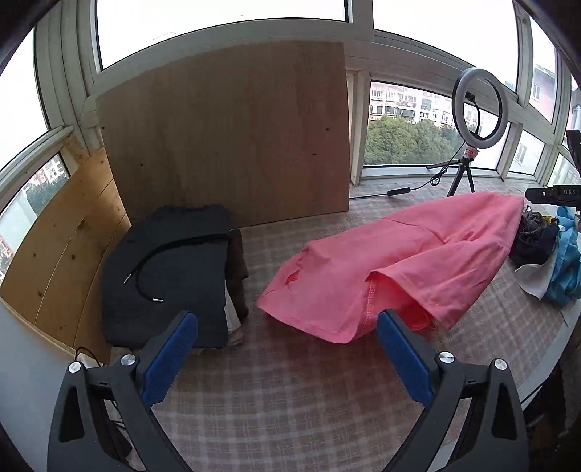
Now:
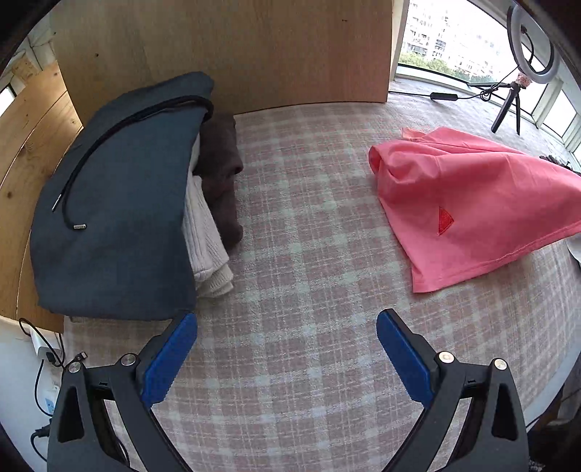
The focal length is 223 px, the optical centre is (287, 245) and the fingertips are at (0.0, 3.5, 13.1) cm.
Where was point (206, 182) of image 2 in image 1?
[228, 282]
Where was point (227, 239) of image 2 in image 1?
[240, 315]
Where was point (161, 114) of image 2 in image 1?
[204, 244]
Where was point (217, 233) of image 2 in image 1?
[235, 311]
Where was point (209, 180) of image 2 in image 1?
[229, 281]
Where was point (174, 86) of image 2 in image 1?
[205, 216]
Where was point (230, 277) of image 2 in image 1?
[241, 335]
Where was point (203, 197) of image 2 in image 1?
[227, 291]
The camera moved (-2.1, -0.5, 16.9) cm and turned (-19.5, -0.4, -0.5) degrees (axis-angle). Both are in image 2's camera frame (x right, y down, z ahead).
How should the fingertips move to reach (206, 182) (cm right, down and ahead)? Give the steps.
Match in image 1: (228, 282)
Lens distortion: too large to triangulate
Estimated depth ≈ 18.4 cm
Right of the camera ≈ -7.2 cm
Down from the camera ≈ -5.7 cm
From the fingertips = (right, down, depth) - fingertips = (-7.2, -5.7, 18.4) - (0.0, 3.5, 13.1) = (-7.2, -9.2, 5.3) cm
Between the fingers? no
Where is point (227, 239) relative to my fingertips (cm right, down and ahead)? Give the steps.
Match in image 1: (240, 315)
Lens distortion: too large to triangulate
Estimated depth ≈ 19.4 cm
Right of the camera = (x - centre x) × depth / focal length = (227 - 287) × 19.4 / 223 = -5.2 cm
Down from the camera = (y - centre y) × depth / focal length = (239 - 245) × 19.4 / 223 = -0.5 cm
From the fingertips = (right, down, depth) - fingertips = (-5.2, -0.5, 19.4) - (0.0, 3.5, 13.1) = (-5.2, -4.0, 6.3) cm
Between the fingers? no
